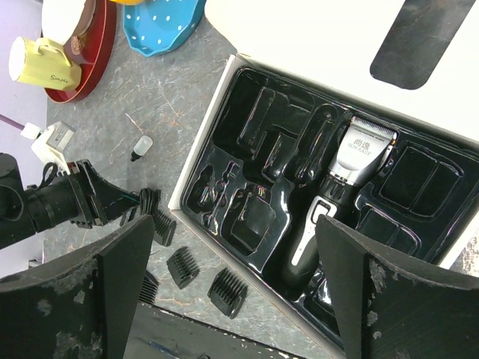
end effector to the box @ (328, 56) axial = 17.3 cm
viewer distance to the clipper @ (367, 145) = 26.1 cm
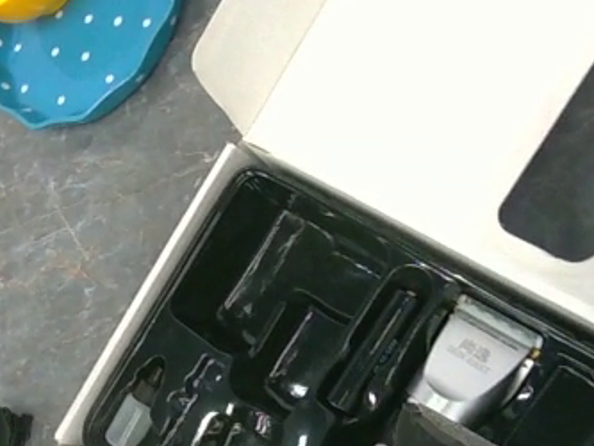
end effector to the box lid axial = 24.9 cm
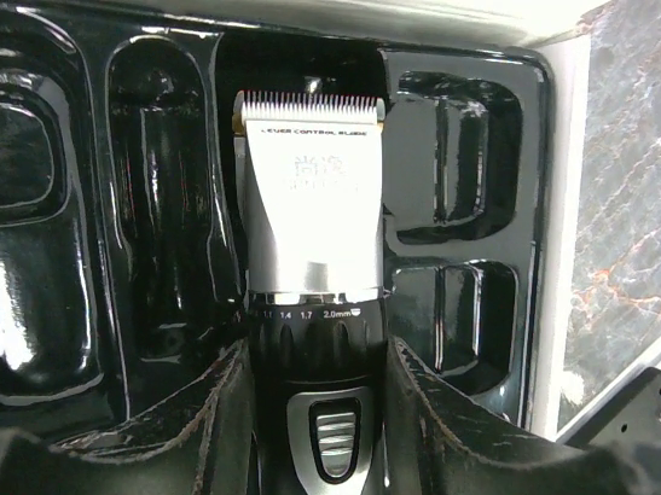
end effector to the black moulded tray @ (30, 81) axial = 3.5 cm
